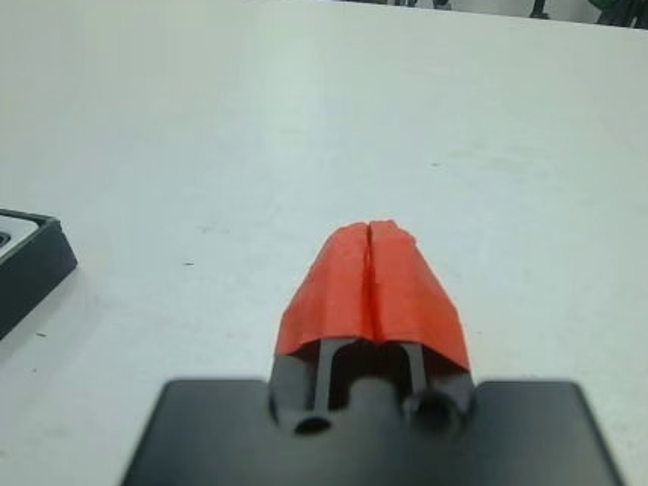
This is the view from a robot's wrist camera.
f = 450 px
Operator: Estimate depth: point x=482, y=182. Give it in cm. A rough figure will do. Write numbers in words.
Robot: twenty-three centimetres
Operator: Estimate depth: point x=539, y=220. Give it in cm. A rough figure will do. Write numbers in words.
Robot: twenty centimetres
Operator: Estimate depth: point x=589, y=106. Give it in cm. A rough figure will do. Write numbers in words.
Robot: thirty-three centimetres
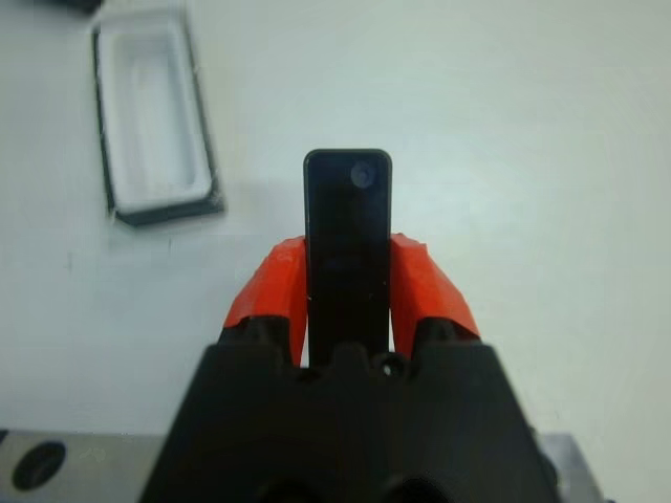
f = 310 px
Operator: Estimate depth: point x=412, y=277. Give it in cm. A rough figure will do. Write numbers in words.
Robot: nine centimetres
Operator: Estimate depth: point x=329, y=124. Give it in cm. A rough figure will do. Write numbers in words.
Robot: nineteen centimetres
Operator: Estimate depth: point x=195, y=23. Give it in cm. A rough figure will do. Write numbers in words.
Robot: eighteen centimetres
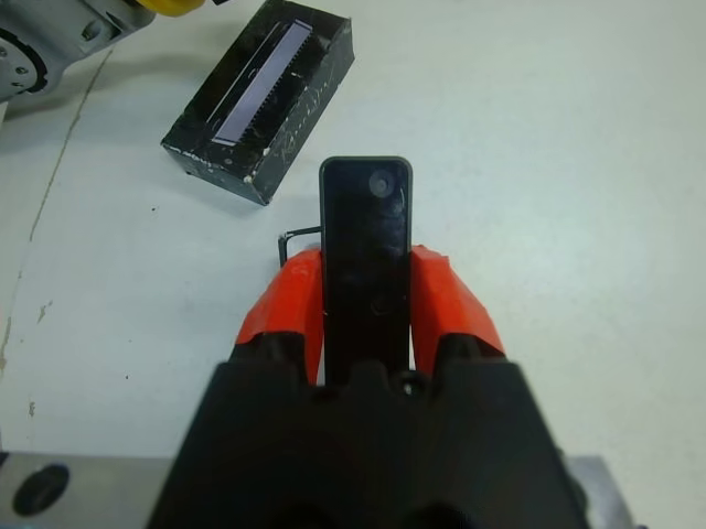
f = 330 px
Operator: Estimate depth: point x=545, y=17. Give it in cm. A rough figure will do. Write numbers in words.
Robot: twenty-two centimetres
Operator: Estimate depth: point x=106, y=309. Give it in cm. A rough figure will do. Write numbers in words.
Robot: seventeen centimetres
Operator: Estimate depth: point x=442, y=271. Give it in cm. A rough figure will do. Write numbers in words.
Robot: ten centimetres
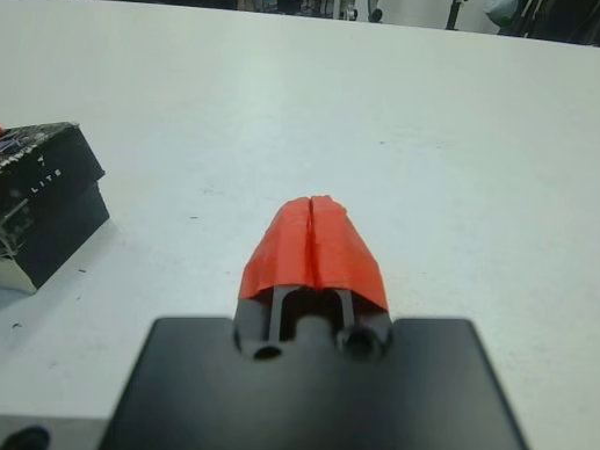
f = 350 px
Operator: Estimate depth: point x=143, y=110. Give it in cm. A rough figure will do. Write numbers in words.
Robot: twenty-seven centimetres
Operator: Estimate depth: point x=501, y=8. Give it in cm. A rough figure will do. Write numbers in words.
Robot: two hundred sixty-two centimetres
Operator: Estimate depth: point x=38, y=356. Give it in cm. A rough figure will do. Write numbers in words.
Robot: eleven centimetres
